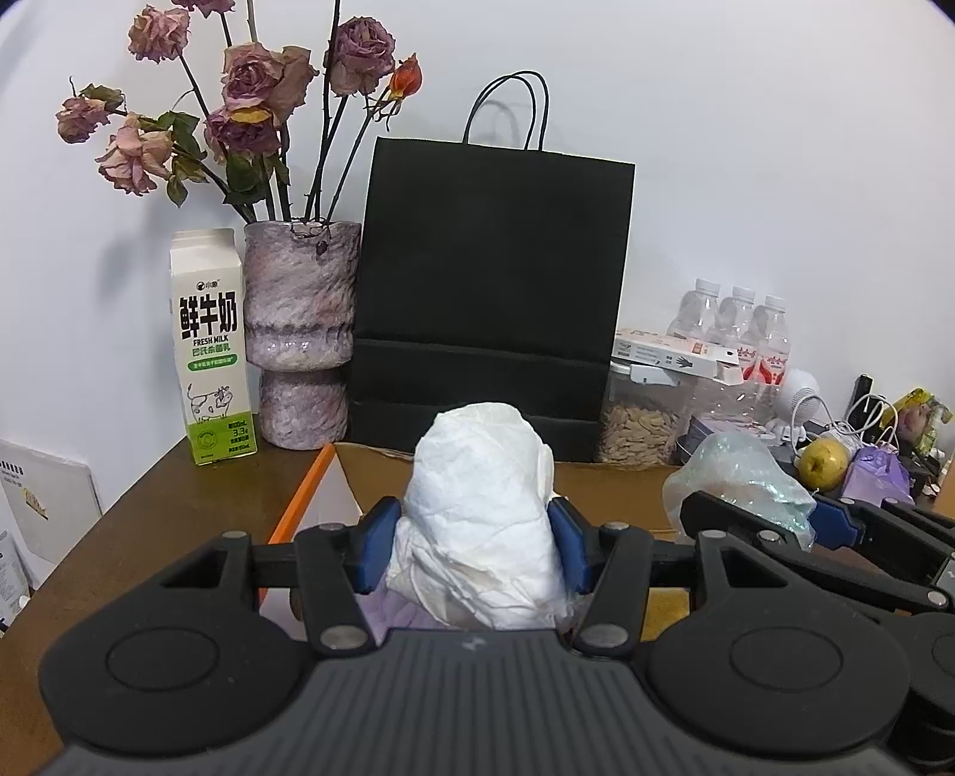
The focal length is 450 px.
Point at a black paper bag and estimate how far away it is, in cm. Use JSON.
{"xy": [492, 262], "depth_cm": 40.0}
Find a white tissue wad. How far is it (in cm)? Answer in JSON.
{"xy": [476, 556], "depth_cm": 11.8}
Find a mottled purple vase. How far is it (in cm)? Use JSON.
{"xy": [299, 268], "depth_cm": 37.6}
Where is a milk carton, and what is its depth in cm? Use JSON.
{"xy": [207, 268], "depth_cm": 34.6}
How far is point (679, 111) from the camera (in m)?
0.436
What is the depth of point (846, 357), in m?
0.555
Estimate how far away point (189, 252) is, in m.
0.342
